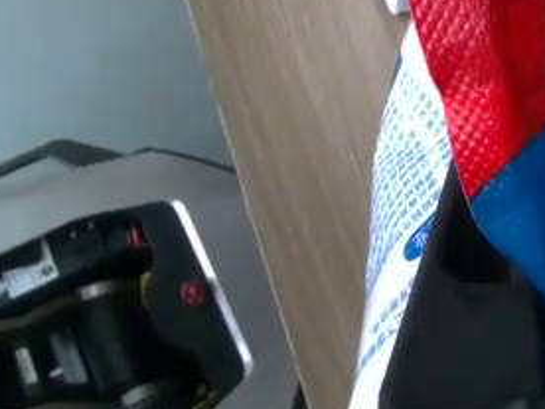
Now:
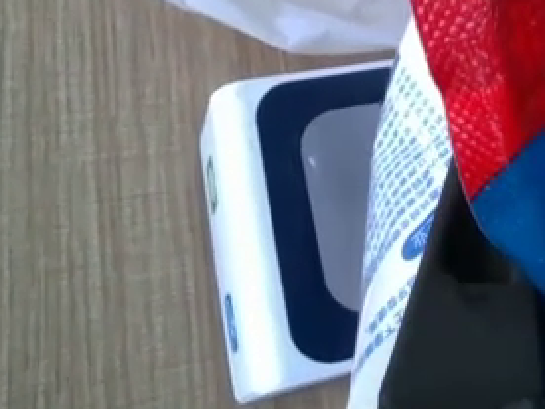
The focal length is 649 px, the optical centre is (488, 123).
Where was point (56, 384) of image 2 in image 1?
[321, 26]
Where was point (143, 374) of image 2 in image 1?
[357, 20]
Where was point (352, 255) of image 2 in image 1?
out of view
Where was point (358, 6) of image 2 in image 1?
out of view
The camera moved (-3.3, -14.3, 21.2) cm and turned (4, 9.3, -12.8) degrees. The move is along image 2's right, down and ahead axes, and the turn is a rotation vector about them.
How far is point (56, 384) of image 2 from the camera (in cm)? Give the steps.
In image 1: (321, 26)
Lens distortion: too large to triangulate
Depth by eye ≈ 19.2 cm
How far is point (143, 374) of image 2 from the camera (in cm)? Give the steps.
In image 1: (357, 20)
Lens distortion: small
Corrected for the turn = (357, 20) rotated by (-4, -9.3, 12.8) degrees = (268, 23)
Disparity in y = 23 - 374 = -351 px
Pixels from centre = 23 - 123 = -100 px
Depth = (focal length * move down - pixels from centre * move ahead) / disparity = (649 * (-14.3) - (-100) * 21.2) / (-351) = (-9280.7 - (-2120)) / (-351) = -7160.7 / (-351) = 20.4 cm
